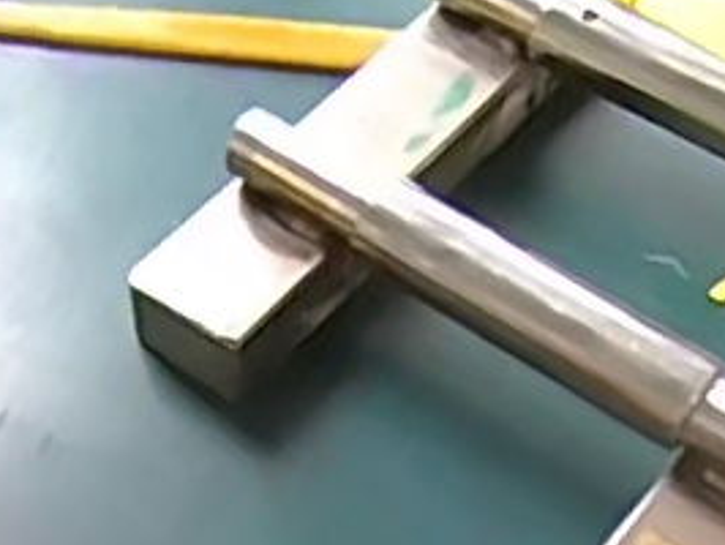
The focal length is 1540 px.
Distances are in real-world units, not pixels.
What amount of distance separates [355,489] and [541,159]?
0.13m

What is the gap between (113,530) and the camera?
38.1 centimetres

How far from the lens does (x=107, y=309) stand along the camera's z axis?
0.42m

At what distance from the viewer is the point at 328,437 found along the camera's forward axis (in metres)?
0.40

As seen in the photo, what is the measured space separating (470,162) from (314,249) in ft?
0.23

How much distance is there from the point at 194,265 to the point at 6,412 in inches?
2.53

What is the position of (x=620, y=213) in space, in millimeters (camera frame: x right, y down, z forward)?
(75, -17, 455)

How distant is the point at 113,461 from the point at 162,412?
0.02 m

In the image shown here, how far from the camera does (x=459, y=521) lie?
1.258 ft

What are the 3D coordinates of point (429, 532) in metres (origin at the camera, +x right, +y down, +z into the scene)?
(0.016, 0.064, 0.381)

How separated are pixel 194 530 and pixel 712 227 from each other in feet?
0.58

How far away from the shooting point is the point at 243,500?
15.26 inches

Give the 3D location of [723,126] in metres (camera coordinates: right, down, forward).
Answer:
(0.095, -0.038, 0.413)

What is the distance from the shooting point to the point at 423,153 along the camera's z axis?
1.413 ft

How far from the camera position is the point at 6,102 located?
477 millimetres

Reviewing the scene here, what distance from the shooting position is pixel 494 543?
0.38 m

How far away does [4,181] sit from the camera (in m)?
0.46
